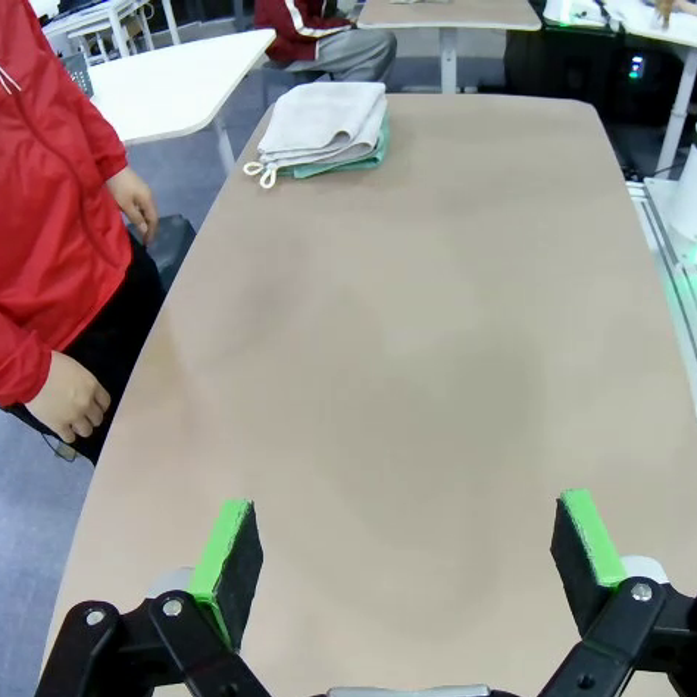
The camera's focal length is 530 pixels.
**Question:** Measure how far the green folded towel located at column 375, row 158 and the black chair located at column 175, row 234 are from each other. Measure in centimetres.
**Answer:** 92.5 centimetres

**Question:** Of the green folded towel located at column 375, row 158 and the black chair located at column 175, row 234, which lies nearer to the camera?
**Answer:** the green folded towel

